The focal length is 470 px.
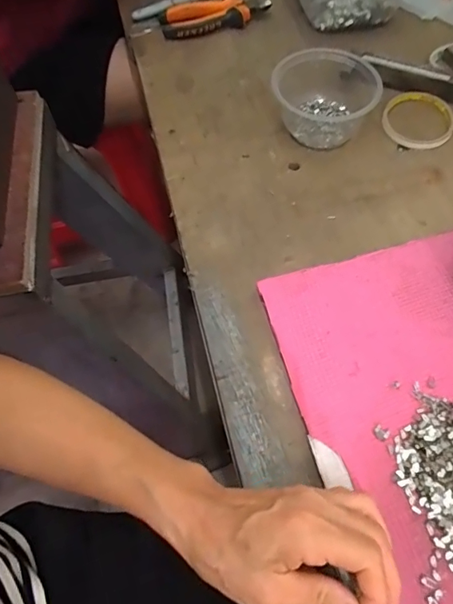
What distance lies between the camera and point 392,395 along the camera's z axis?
37.5 cm

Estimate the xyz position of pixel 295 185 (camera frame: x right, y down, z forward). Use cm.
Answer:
(7.4, -12.5, 49.0)

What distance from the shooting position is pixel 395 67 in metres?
0.52

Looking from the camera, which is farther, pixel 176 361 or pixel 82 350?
pixel 176 361

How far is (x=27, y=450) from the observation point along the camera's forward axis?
34.6cm

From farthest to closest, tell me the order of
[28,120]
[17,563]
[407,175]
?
[28,120], [407,175], [17,563]

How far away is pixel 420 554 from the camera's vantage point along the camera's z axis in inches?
12.85

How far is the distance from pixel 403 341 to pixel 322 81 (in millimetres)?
320

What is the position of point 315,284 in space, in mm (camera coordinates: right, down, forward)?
(82, -17, 424)

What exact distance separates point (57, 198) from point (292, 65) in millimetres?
406

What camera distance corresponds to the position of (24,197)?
21.85 inches

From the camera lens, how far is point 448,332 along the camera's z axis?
0.40m

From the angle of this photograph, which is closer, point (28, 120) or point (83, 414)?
point (83, 414)

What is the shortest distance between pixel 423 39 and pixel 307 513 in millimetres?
616

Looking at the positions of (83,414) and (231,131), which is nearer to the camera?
(83,414)

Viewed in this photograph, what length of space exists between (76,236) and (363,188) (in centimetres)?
91.4

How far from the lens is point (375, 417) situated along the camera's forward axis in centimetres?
36.8

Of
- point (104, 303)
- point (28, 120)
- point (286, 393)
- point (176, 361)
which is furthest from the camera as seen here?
point (104, 303)

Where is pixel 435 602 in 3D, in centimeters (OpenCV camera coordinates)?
(13.7, 19.4, 31.3)

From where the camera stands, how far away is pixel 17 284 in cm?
50.6

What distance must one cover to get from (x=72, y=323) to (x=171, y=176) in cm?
23.9

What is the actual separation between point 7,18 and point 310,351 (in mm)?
755

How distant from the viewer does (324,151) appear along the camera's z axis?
1.659 feet
